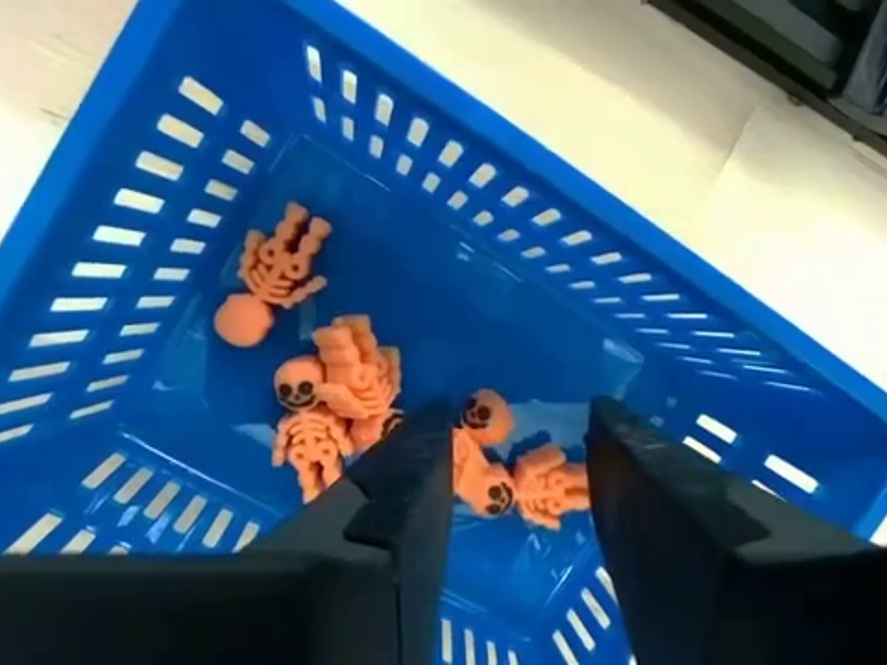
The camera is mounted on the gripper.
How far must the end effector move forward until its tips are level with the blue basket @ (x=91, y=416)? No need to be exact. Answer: Around 2cm
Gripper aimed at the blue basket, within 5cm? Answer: Nope
